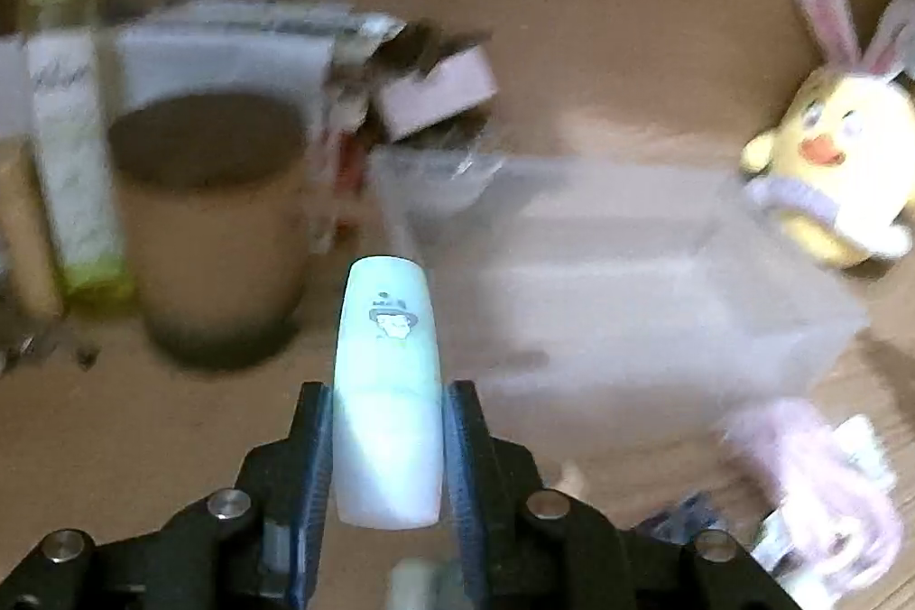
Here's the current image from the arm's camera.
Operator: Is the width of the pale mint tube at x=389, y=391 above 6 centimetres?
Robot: nope
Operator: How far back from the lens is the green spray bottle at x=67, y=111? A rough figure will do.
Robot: The green spray bottle at x=67, y=111 sits about 0.21 metres away.
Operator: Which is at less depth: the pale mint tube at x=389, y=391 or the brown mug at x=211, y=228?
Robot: The pale mint tube is closest.
